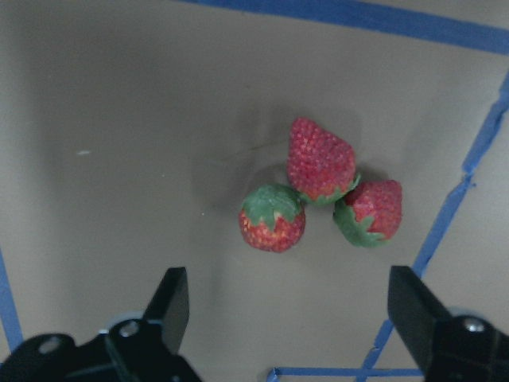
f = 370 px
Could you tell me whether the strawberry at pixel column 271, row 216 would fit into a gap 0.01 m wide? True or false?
False

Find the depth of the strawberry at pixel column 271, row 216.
Approximately 0.163 m

